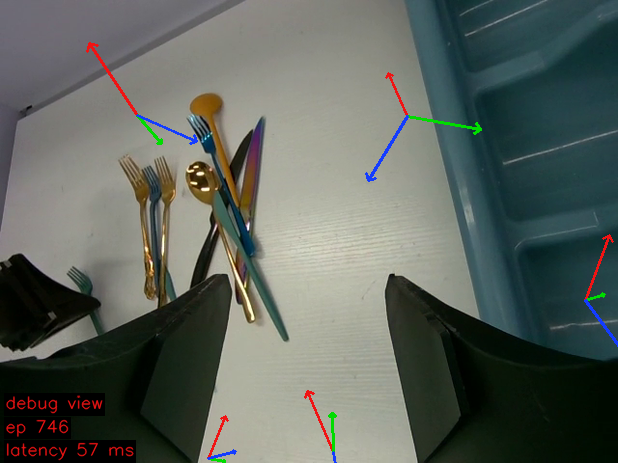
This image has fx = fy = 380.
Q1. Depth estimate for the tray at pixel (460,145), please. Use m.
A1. 0.241 m

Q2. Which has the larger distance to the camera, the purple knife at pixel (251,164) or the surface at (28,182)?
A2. The surface at (28,182)

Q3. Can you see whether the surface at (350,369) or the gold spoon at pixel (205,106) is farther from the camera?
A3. The gold spoon at pixel (205,106)

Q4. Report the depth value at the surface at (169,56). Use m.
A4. 0.565 m

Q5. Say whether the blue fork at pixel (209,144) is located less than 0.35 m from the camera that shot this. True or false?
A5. False

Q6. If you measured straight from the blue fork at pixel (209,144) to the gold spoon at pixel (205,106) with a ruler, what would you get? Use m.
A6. 0.050 m

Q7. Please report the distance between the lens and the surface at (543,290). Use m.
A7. 0.263 m

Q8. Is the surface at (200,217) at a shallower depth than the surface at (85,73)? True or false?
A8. True

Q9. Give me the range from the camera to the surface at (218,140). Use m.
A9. 0.464 m

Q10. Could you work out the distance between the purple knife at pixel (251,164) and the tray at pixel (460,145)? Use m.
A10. 0.255 m

